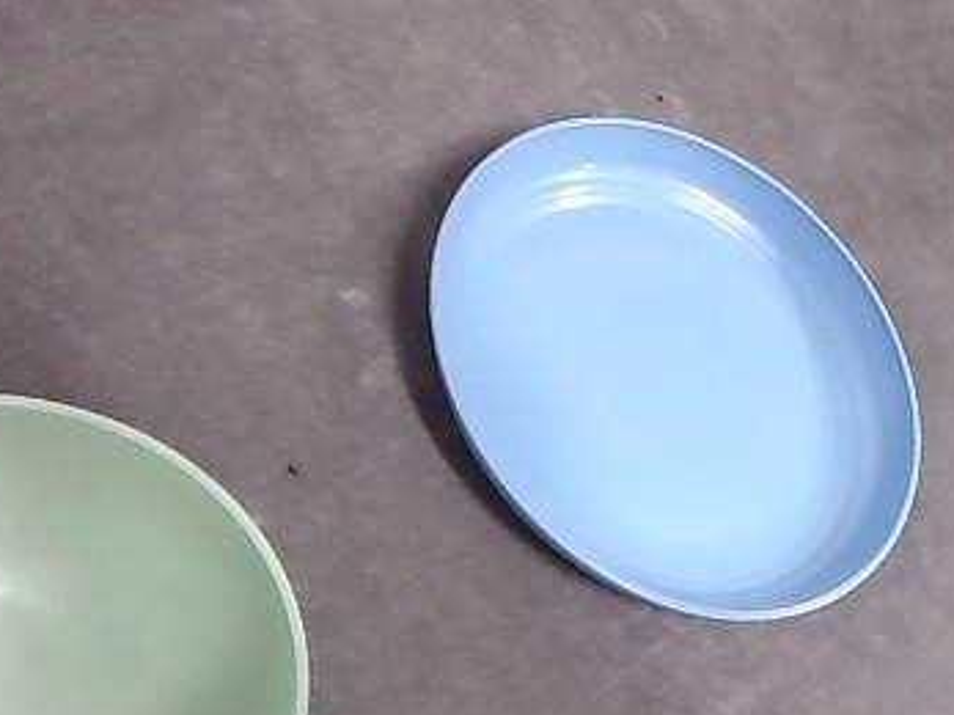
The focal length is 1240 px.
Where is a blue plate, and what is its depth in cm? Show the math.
Location: (677, 372)
Opposite edges: (474, 171), (871, 567)
Size in the image = √((871 − 474)² + (567 − 171)²) = 561 px
Real size ≈ 19.8 cm
Depth = focal length × real size ÷ size in the image = 1240 × 19.8 ÷ 561 = 43.8 cm
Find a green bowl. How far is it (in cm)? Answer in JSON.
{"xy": [23, 628], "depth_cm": 33.4}
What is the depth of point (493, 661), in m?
0.390
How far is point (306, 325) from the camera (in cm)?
40.6
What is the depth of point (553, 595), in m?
0.410
